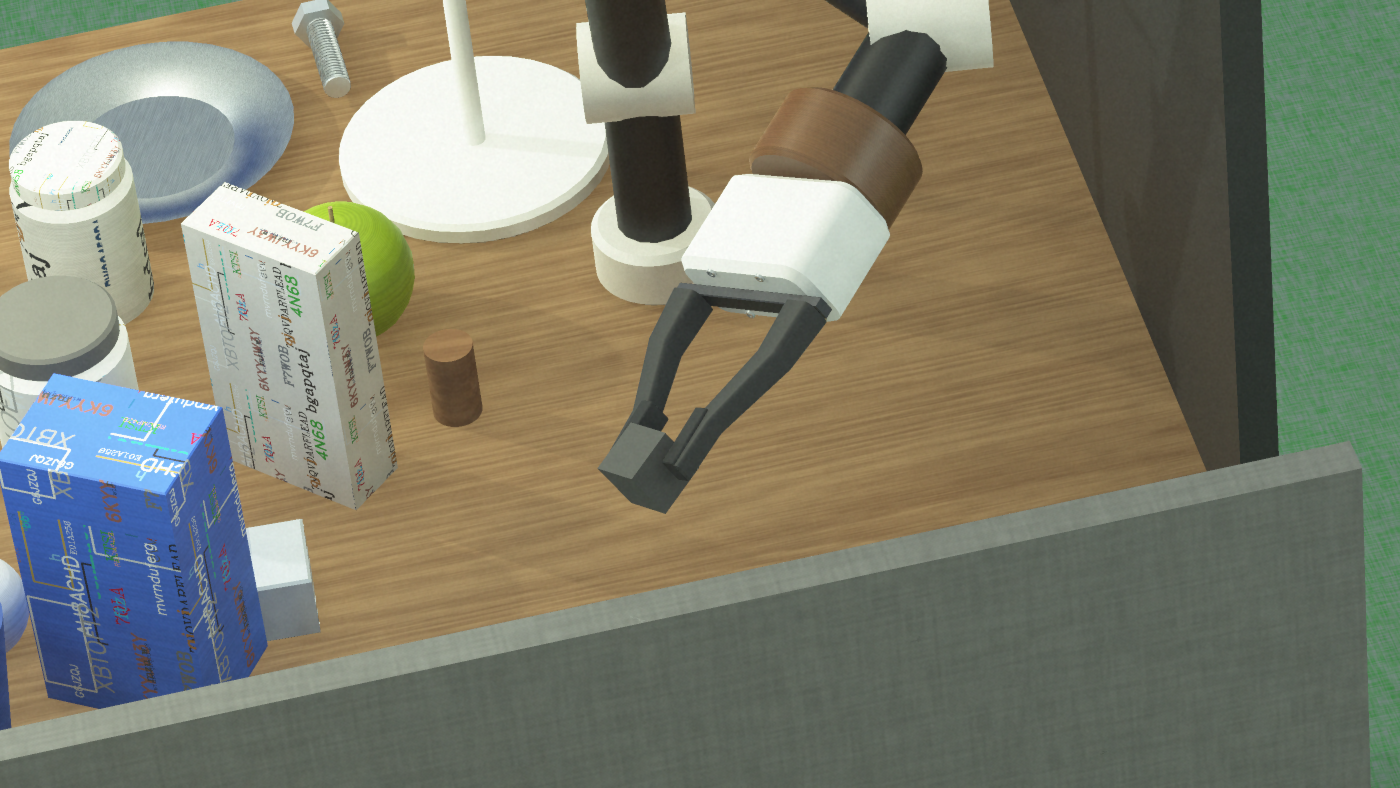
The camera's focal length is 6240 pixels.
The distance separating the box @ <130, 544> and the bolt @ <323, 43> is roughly 0.53 m.
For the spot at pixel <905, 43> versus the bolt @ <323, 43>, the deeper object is the bolt @ <323, 43>.
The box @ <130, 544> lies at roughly 3.06 m from the camera.
